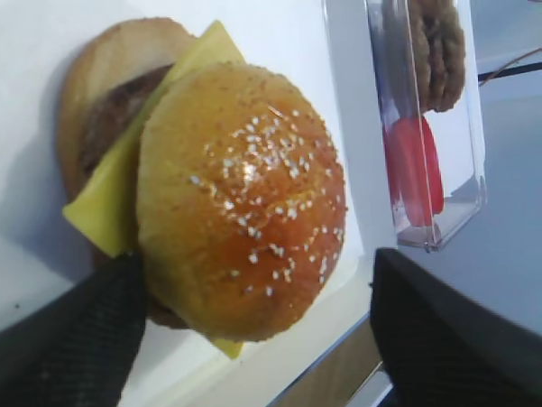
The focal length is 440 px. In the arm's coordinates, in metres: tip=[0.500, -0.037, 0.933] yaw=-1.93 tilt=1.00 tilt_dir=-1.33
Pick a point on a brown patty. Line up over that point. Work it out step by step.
Brown patty: pixel (120, 106)
Going straight down, the gripper lands at: (258, 297)
Gap right in the picture ≈ -0.021 m
Gap up in the picture ≈ 0.056 m
Picture right, in the arm's axes = (cos(yaw), sin(yaw)) = (cos(-1.93), sin(-1.93)) = (-0.352, -0.936)
Picture up, in the arm's axes = (-sin(yaw), cos(yaw)) = (0.936, -0.352)
Move = gap right × picture right + gap up × picture up = -0.021 × (-0.352, -0.936) + 0.056 × (0.936, -0.352) = (0.060, 0.000) m
Goal = tip + move = (0.500, -0.037) + (0.060, 0.000) = (0.560, -0.037) m
Distance to move = √(0.060² + 0.000²) = 0.060 m
Lined up to begin with (within 0.02 m)? 0.060 ≥ 0.02, so no
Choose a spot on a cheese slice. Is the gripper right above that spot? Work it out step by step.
Cheese slice: pixel (102, 212)
Going straight down, the gripper lands at: (258, 297)
Gap right in the picture ≈ -0.029 m
Gap up in the picture ≈ 0.023 m
Picture right, in the arm's axes = (cos(yaw), sin(yaw)) = (cos(-1.93), sin(-1.93)) = (-0.352, -0.936)
Picture up, in the arm's axes = (-sin(yaw), cos(yaw)) = (0.936, -0.352)
Move = gap right × picture right + gap up × picture up = -0.029 × (-0.352, -0.936) + 0.023 × (0.936, -0.352) = (0.032, 0.019) m
Goal = tip + move = (0.500, -0.037) + (0.032, 0.019) = (0.532, -0.018) m
Distance to move = √(0.032² + 0.019²) = 0.037 m
Lined up (within 0.02 m)? 0.037 ≥ 0.02, so no
